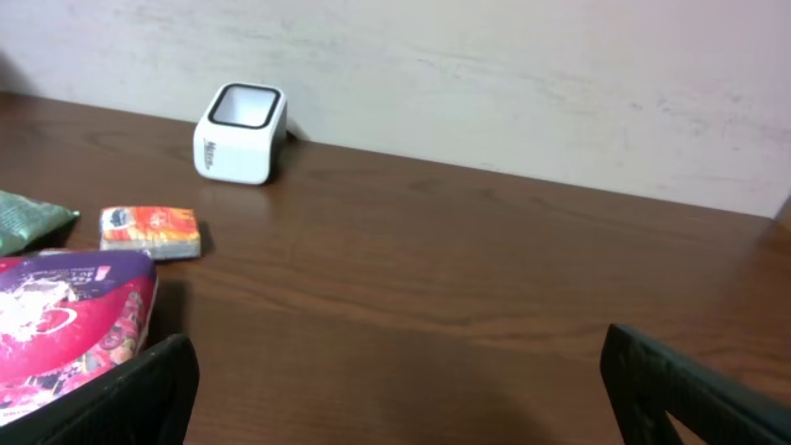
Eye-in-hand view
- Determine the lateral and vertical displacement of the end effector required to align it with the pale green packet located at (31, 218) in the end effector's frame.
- left 11.6 in, down 2.4 in
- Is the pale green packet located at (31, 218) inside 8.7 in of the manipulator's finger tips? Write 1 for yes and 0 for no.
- 0
